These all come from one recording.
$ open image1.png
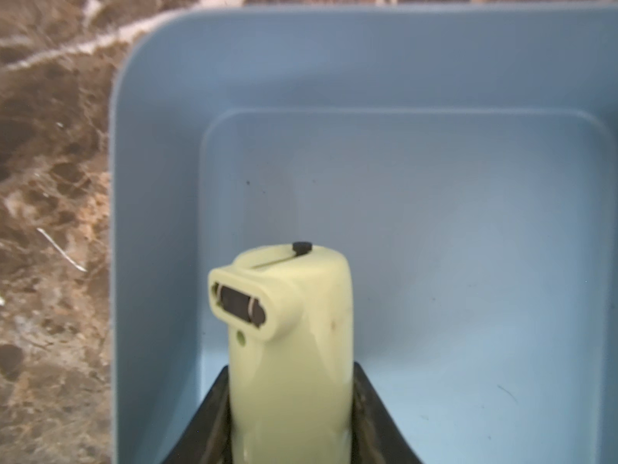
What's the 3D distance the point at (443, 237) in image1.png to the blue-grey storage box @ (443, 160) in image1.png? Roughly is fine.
My estimate is 1 in.
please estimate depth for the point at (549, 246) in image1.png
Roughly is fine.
I'd estimate 4 in.
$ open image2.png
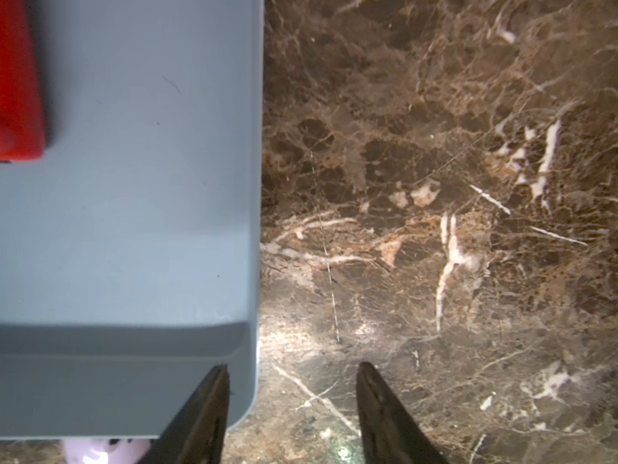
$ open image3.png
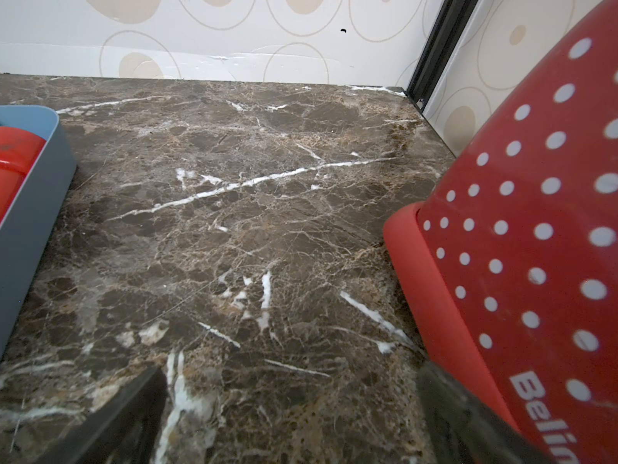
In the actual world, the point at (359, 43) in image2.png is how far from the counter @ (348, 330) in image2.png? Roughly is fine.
Roughly 6 in in a straight line.
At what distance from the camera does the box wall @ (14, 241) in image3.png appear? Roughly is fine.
Maybe 5 in.
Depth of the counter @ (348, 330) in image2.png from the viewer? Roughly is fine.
Roughly 7 in.
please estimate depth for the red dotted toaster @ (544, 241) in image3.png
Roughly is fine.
I'd estimate 4 in.
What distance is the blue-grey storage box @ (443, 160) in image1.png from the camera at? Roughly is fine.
About 4 in.
